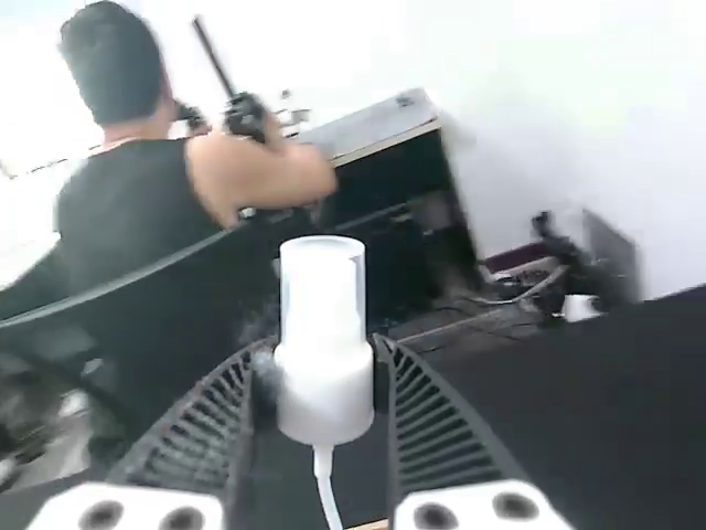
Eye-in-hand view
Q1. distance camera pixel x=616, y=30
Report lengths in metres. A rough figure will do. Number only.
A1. 0.83

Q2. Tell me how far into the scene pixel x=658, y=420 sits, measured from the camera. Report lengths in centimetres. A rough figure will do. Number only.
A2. 40

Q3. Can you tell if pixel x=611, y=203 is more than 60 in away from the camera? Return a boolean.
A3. False

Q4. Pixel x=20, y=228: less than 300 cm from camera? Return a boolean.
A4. True

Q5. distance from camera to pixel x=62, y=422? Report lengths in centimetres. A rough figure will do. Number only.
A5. 216

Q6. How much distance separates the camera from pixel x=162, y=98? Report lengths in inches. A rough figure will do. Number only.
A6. 36

